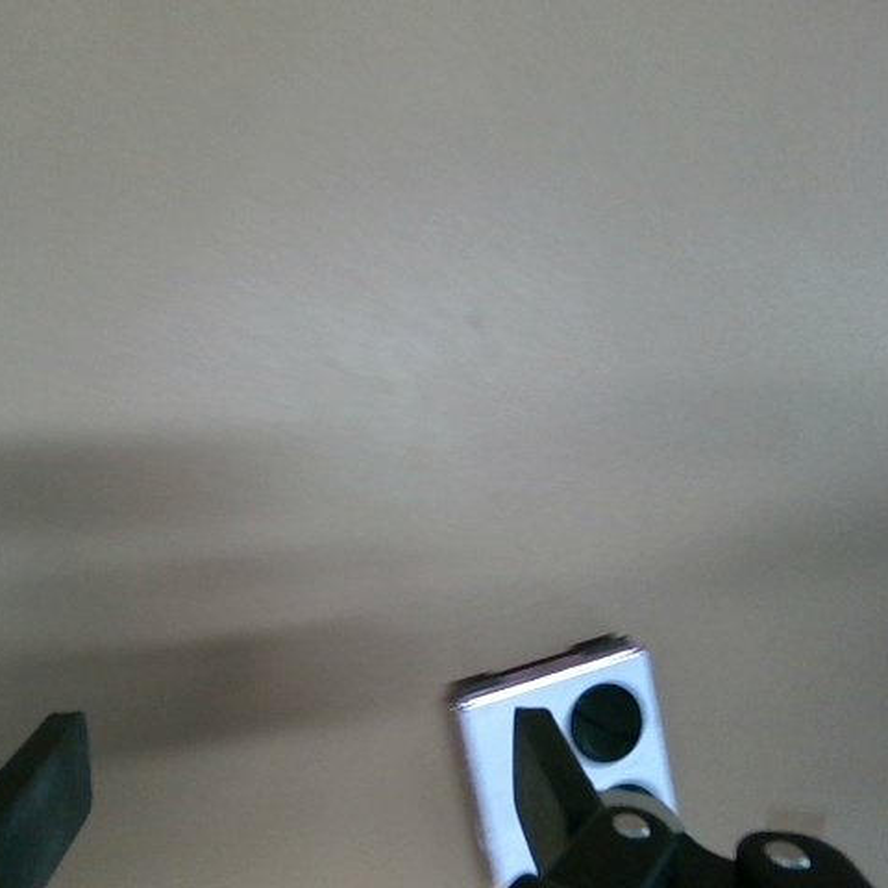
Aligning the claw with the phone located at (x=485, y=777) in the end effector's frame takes 0.060 m right and 0.066 m down.
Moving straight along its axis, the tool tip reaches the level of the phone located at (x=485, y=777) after 0.093 m.
